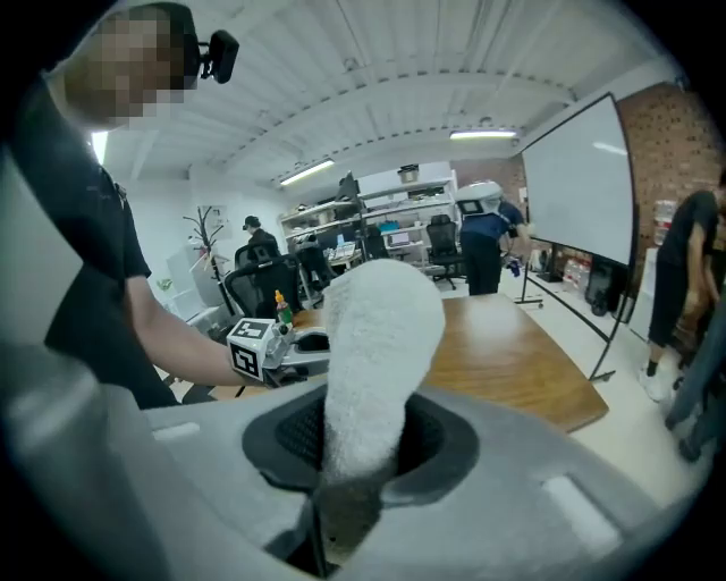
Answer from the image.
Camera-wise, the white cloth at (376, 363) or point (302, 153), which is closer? Closer: the white cloth at (376, 363)
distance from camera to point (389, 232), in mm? 3162 mm or so.
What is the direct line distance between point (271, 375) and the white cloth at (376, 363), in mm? I get 210 mm.
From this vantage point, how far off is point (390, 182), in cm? About 395.6 cm.
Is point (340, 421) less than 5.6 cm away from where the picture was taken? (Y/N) N
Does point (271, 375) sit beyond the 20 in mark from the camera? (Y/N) N
